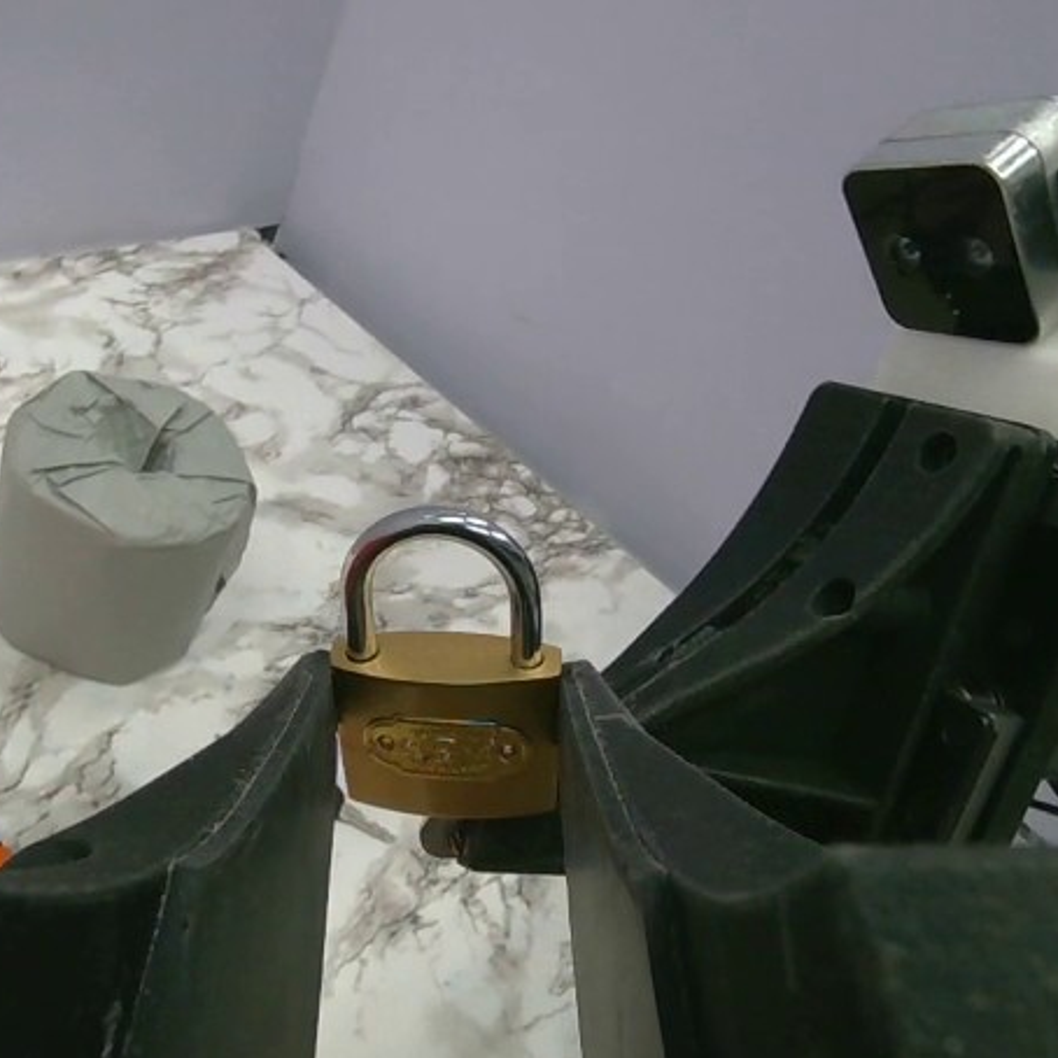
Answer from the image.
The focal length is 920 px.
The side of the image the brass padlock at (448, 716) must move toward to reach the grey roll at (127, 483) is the left.
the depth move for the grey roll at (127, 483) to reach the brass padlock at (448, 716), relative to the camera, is closer
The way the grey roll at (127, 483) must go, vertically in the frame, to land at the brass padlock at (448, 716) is down.
